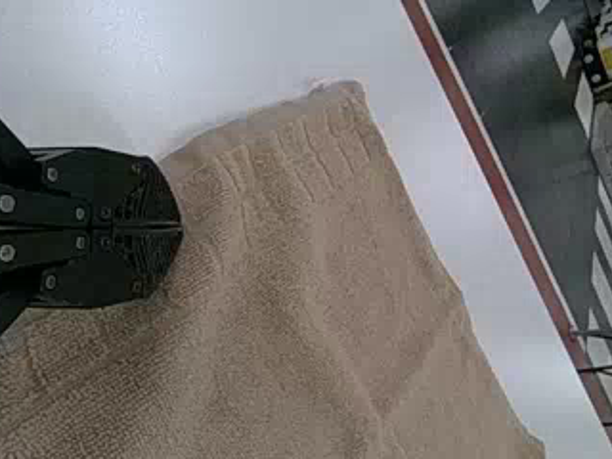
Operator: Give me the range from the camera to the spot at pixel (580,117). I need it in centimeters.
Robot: 564.6 cm
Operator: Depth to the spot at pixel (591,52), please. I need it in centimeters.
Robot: 714.8 cm
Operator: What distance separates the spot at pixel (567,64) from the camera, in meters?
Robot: 5.948 m
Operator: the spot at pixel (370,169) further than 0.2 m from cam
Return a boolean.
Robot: True
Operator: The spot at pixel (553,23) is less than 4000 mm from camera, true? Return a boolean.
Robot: False
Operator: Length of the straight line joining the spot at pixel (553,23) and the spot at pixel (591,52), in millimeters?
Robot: 1903 mm
